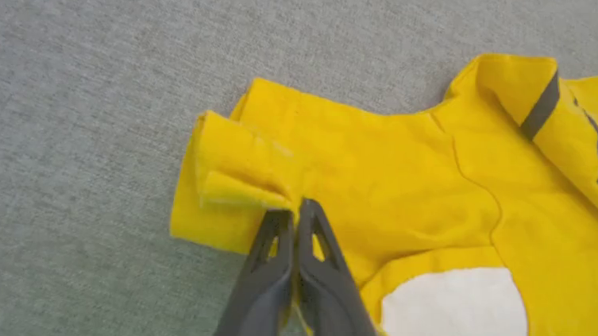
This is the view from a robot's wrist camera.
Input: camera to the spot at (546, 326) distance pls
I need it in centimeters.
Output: About 13.9 cm.
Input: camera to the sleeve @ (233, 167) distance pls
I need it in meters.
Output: Roughly 0.097 m.
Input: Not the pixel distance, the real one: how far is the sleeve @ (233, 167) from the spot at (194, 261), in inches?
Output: It comes to 1.6 in.
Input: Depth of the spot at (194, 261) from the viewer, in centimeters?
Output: I'd say 11.8 cm.
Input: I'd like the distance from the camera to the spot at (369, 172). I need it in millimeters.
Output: Roughly 141 mm from the viewpoint.
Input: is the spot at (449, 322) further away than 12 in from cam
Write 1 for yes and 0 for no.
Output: 0
